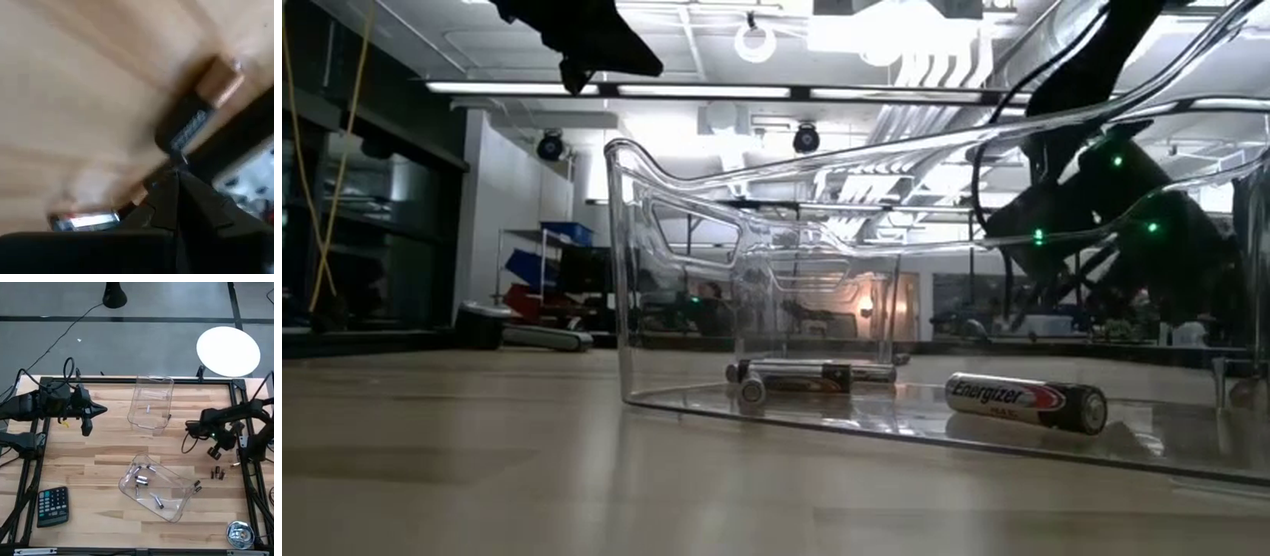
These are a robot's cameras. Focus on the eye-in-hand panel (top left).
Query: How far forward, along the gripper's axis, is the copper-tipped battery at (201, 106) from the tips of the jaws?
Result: Around 1.8 cm to go.
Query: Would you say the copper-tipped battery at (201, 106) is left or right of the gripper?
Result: Right.
